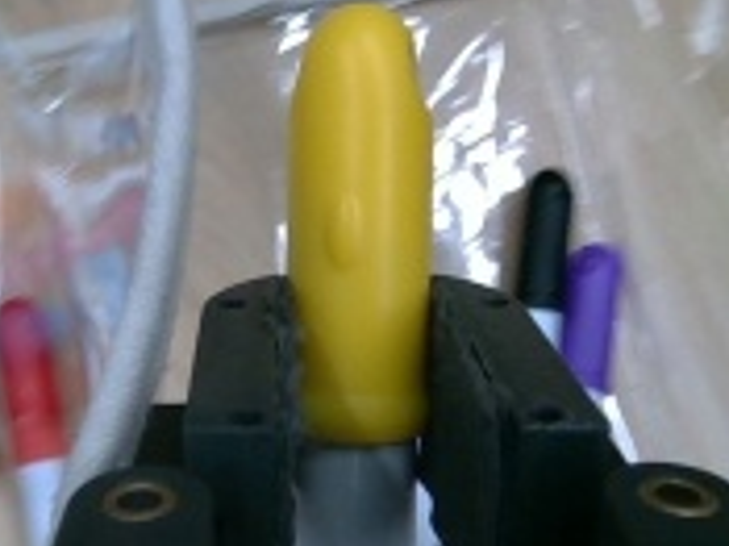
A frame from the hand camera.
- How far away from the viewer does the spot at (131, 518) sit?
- 6.7 cm or so.
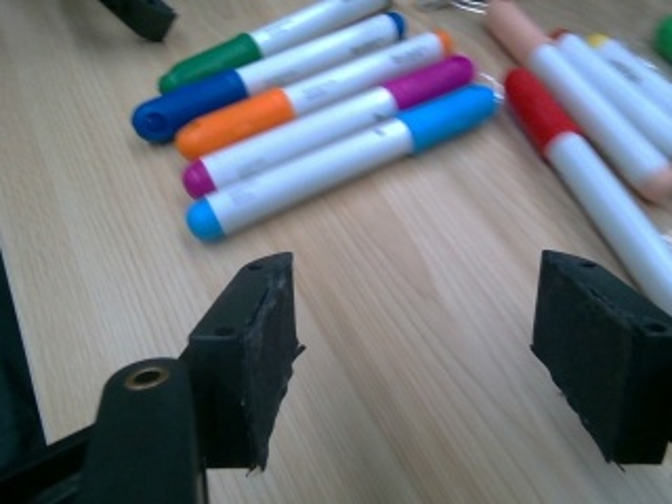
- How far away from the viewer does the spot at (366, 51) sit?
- 21.5 cm or so.
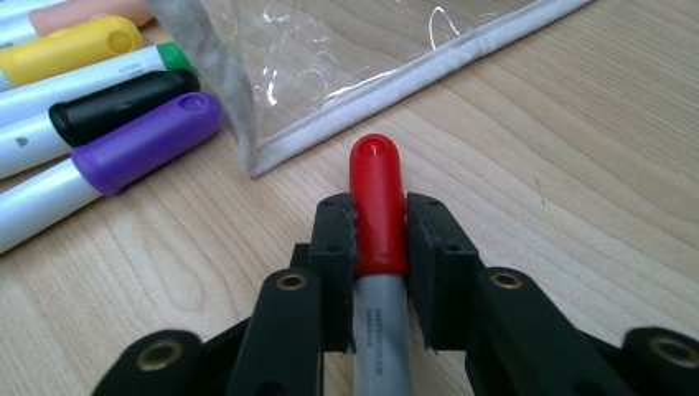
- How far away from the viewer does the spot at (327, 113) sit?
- 13.2 cm or so.
